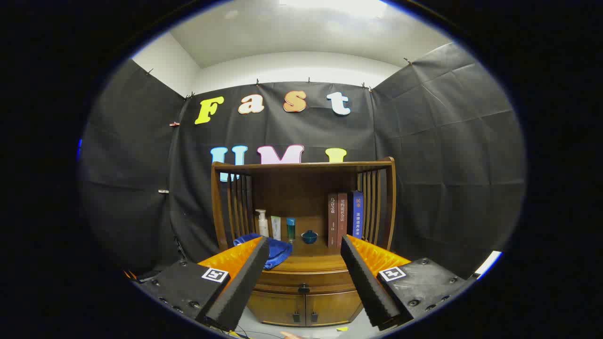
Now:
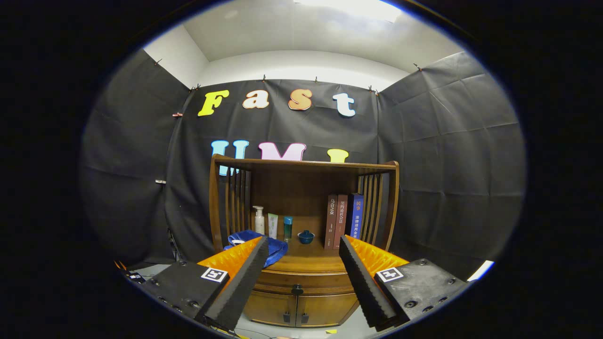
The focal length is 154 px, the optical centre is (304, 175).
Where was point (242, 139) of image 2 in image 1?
[241, 144]
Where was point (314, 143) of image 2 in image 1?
[312, 143]
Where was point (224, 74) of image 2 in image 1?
[217, 80]
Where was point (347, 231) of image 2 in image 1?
[349, 229]
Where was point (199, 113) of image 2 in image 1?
[196, 121]
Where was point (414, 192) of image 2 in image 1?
[414, 185]
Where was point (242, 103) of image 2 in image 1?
[237, 109]
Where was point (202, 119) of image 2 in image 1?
[200, 127]
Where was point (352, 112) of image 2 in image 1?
[347, 110]
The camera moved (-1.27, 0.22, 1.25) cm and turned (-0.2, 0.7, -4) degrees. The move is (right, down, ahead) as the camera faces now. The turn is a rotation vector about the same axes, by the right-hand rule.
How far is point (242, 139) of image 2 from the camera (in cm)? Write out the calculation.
Same point in image 1: (241, 144)
Lens distortion: too large to triangulate
Depth ≈ 108.9 cm
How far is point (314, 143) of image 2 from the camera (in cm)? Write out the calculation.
Same point in image 1: (312, 143)
Lens distortion: too large to triangulate
Depth ≈ 113.3 cm
